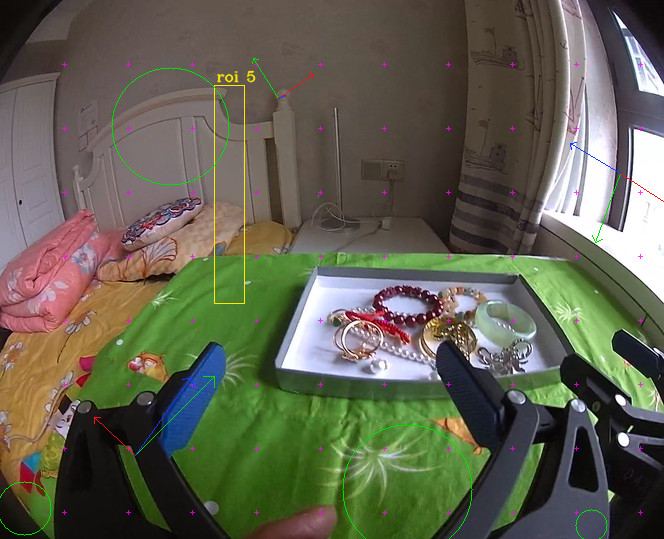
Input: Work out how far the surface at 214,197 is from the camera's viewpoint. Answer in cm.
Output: 102.3 cm
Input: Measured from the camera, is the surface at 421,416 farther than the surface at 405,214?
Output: no
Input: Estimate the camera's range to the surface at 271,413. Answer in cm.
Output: 18.1 cm
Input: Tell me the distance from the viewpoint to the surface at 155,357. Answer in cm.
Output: 22.5 cm
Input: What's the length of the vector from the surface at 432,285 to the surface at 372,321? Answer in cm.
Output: 13.0 cm
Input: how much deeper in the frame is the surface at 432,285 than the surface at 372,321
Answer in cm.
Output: 8.5 cm
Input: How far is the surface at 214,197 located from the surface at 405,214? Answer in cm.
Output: 84.6 cm
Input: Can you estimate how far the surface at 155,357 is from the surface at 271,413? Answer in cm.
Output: 15.5 cm
